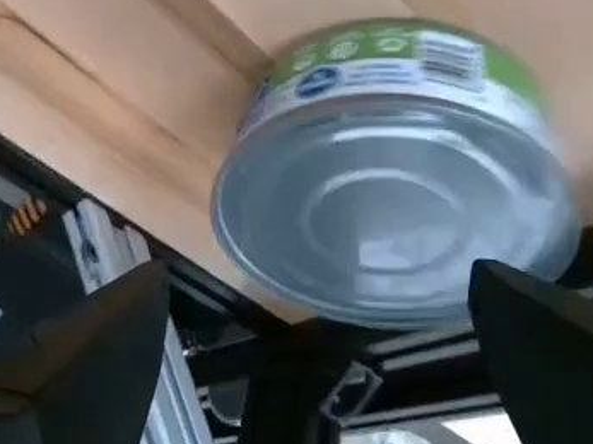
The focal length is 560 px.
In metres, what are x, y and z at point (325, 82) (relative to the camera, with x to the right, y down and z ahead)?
(0.006, -0.029, 0.115)

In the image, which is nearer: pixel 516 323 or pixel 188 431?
pixel 516 323

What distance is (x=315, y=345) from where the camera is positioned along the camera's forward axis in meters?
0.231

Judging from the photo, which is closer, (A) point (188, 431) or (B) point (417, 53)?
(B) point (417, 53)

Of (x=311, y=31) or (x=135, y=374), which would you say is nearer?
(x=135, y=374)

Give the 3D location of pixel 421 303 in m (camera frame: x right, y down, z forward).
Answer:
(0.036, 0.023, 0.164)

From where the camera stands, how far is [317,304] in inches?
6.69

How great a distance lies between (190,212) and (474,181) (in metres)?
0.107

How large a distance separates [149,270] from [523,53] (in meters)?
0.098

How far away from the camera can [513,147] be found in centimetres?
11.7

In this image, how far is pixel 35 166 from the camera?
18.9 cm

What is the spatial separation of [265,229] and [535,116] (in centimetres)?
6.9

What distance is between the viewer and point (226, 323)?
24.0cm

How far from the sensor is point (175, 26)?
0.451ft

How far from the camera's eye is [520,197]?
12.5 centimetres

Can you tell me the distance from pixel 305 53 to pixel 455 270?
69 millimetres

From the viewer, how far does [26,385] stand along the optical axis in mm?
61

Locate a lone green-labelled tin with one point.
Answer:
[402, 180]
